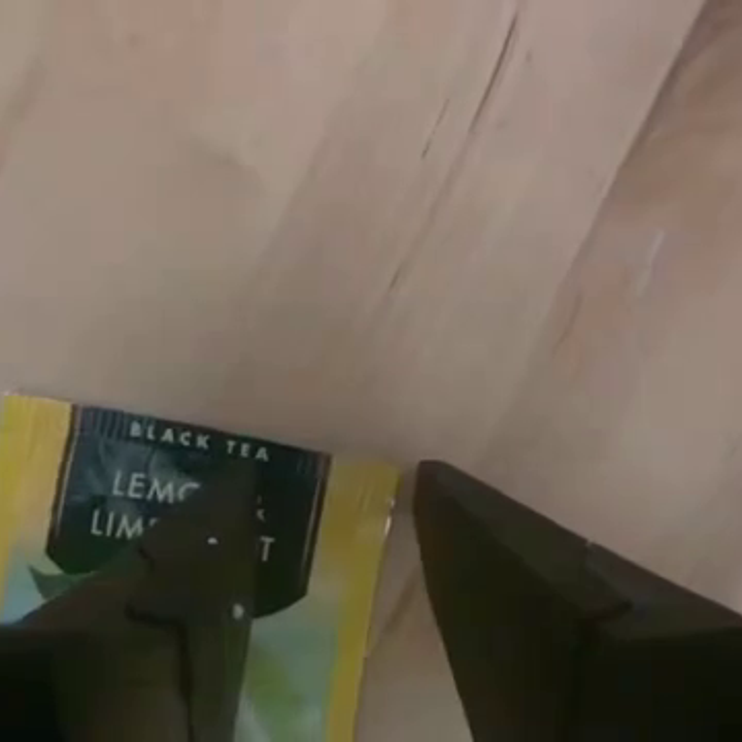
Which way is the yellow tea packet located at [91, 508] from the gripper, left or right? Left.
